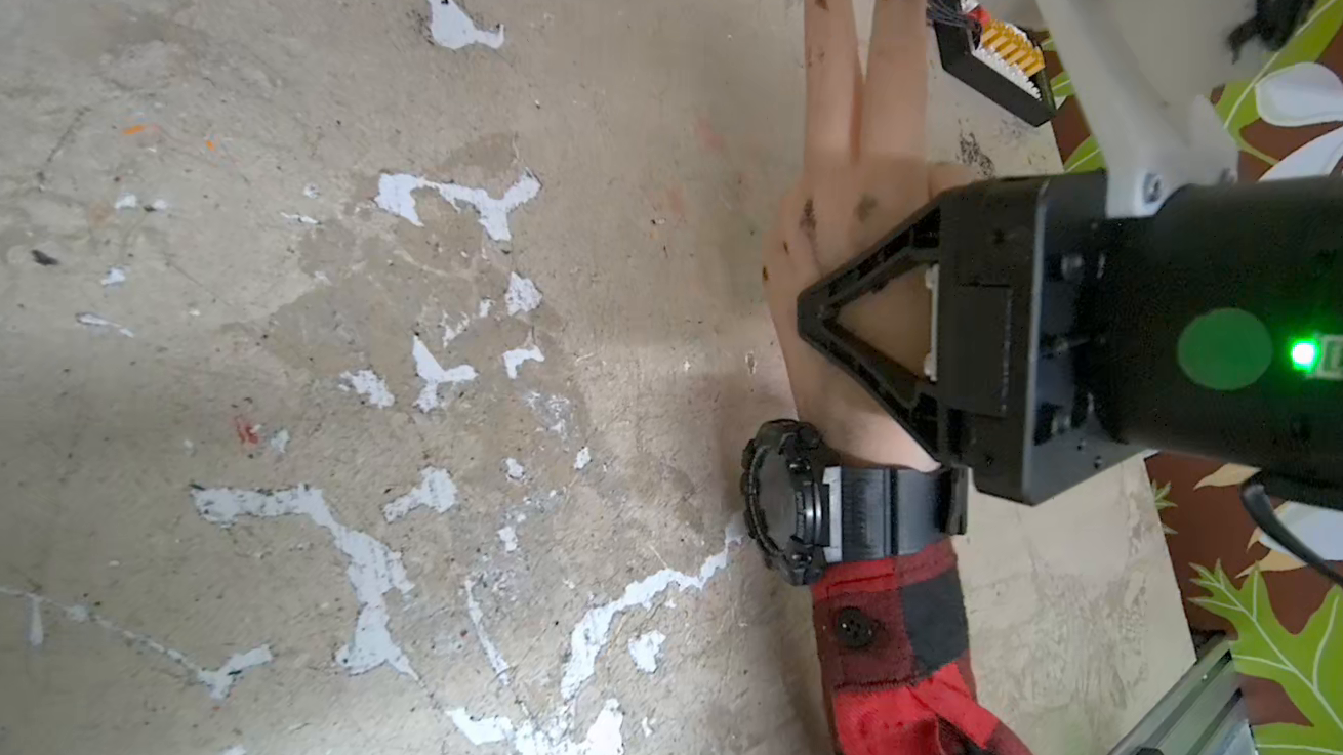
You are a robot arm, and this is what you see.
Distance of the strap from the lens in cm? Round it. 24
What does the strap measure across in cm? Round it. 3
Give me the range from the camera to the black rubbery-strapped watch. (in cm) Round it. 24
